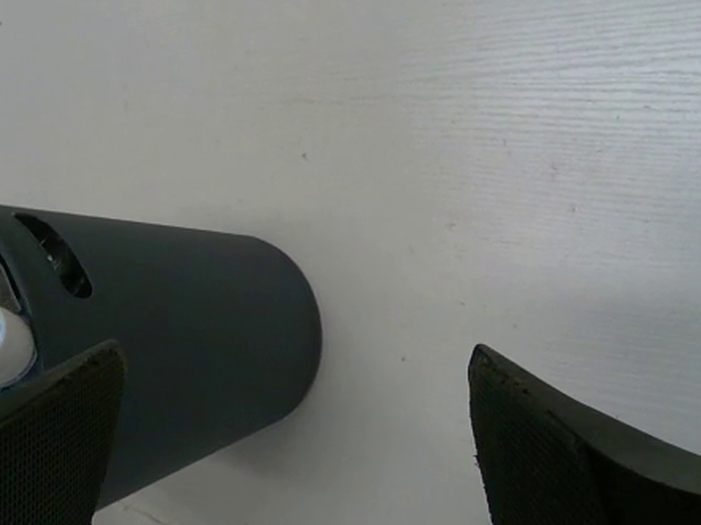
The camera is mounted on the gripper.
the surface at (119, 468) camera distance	12.0 in
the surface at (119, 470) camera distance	12.1 in
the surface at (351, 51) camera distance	18.0 in
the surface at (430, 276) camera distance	16.9 in
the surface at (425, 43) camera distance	16.9 in
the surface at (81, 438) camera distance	4.7 in
